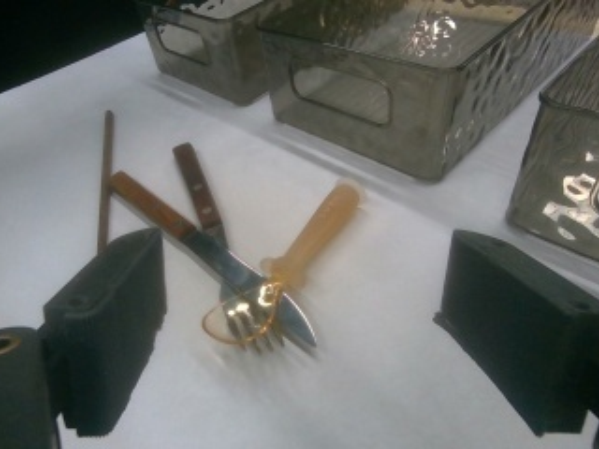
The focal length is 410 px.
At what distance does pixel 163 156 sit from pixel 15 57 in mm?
1037

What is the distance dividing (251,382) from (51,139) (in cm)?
31.6

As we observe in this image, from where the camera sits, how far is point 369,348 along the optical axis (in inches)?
7.56

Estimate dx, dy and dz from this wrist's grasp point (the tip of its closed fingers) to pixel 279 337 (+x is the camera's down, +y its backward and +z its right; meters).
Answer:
(0.048, -0.084, -0.010)

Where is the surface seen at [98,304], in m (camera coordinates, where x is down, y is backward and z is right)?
(0.013, -0.063, -0.033)

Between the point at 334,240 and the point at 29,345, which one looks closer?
the point at 29,345

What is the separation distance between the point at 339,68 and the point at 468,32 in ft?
0.76

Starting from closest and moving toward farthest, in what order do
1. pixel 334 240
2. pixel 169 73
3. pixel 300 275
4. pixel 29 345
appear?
pixel 29 345, pixel 300 275, pixel 334 240, pixel 169 73

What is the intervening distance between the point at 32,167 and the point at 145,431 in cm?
26.8

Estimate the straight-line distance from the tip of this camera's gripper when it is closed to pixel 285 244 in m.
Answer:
0.13

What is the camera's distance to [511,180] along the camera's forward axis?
262 millimetres

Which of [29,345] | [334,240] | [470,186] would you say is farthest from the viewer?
[470,186]

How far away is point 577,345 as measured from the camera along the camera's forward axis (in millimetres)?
69

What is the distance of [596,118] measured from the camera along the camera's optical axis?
0.565 feet

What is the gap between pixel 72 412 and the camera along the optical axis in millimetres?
65

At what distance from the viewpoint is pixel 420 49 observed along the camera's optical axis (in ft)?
1.31

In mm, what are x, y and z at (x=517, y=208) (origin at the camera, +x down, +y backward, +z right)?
(-8, -225, 115)

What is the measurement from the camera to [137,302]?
7.7 centimetres

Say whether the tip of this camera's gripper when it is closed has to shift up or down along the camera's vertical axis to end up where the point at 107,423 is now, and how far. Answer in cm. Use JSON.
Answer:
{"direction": "down", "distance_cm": 2.8}

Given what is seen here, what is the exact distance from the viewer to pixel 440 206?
252 millimetres

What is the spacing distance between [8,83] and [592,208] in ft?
4.35

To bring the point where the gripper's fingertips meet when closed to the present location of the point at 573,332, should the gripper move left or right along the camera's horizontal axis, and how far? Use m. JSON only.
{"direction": "right", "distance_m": 0.044}

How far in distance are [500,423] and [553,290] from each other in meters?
0.12

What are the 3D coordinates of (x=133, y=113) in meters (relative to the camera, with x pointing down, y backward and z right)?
(-0.107, -0.380, -0.160)

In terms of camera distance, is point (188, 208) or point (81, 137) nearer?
point (188, 208)

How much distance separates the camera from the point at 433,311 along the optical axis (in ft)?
0.67
